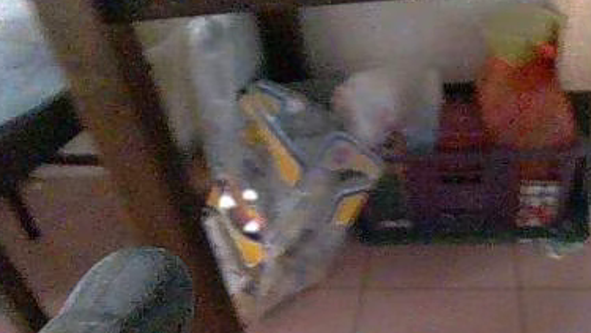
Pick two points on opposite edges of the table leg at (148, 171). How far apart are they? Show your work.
Actual size: about 6.8 cm
Edge pixels: (117, 185), (178, 159)
Apparent size = sqrt((178 - 117)^2 + (185 - 159)^2) = 66 px
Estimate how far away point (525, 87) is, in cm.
103.1
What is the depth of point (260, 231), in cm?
105.5
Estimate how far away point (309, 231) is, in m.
1.01
